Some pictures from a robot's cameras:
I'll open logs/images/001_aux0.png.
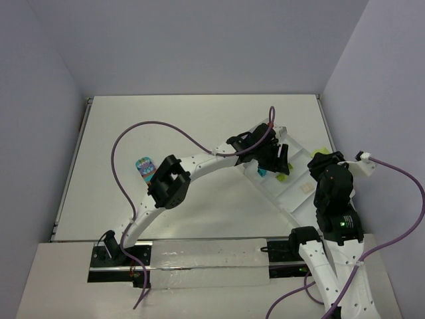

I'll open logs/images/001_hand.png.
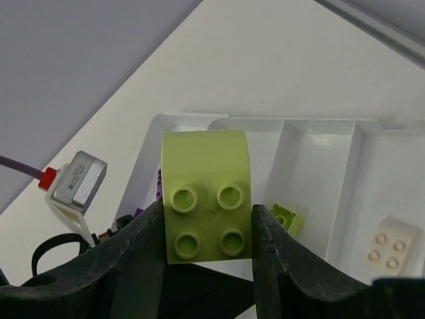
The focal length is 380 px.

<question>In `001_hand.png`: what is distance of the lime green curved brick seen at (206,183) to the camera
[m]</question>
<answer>0.132</answer>
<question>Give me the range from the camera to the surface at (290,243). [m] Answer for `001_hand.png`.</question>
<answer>0.101</answer>
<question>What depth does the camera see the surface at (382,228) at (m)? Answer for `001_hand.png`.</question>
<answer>0.341</answer>
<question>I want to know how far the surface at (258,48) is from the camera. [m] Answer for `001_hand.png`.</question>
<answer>0.538</answer>
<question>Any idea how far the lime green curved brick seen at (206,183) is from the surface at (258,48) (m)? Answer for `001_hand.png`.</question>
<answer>0.443</answer>
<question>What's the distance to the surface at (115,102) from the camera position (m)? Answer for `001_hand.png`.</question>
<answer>0.686</answer>
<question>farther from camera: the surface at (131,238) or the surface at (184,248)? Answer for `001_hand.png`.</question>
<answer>surface at (184,248)</answer>
